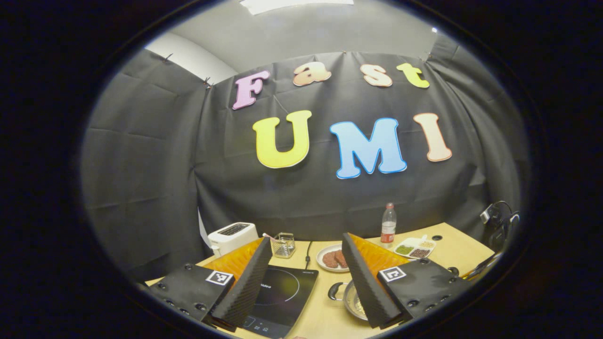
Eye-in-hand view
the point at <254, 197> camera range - 0.83 metres
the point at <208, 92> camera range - 0.99 metres
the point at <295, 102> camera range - 0.81 metres
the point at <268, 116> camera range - 0.84 metres
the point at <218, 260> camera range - 0.09 metres
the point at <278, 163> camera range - 0.81 metres
